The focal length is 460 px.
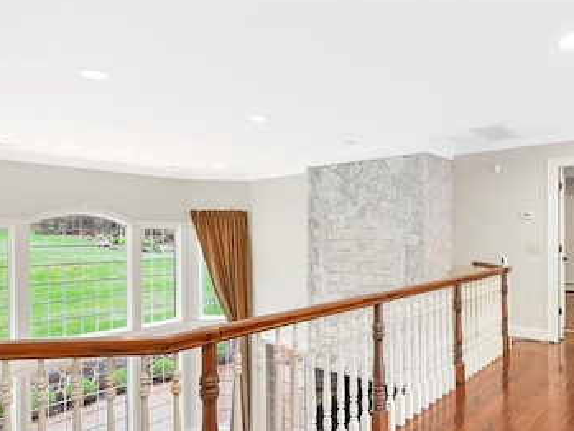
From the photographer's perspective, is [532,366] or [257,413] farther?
[532,366]

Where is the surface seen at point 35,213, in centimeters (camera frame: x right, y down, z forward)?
(-304, -1, 606)

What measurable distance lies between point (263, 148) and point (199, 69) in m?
2.66

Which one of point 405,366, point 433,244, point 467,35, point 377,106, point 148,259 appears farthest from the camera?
point 148,259

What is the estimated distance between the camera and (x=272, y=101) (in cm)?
377

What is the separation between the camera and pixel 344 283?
5.91 m

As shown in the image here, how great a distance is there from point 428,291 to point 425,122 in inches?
76.3

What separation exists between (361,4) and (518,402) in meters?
2.82

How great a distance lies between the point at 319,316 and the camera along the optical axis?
84.3 inches

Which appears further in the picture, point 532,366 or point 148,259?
point 148,259

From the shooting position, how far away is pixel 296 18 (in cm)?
236

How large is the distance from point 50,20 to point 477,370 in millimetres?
3863

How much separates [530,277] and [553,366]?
3.87ft

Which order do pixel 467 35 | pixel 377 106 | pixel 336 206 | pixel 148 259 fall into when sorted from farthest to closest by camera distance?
pixel 148 259
pixel 336 206
pixel 377 106
pixel 467 35

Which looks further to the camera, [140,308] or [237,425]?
[140,308]

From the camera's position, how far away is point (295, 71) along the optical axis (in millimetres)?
3085

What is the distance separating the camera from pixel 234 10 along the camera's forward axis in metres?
2.31

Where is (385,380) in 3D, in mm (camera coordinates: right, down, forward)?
(610, 1012, 2731)

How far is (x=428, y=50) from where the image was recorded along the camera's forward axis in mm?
2675

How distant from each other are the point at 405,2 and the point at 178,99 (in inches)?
84.7

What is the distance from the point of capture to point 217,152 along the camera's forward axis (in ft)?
19.6

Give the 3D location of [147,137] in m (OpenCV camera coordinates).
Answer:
(-1.45, -0.81, 5.14)

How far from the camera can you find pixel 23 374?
5241 mm
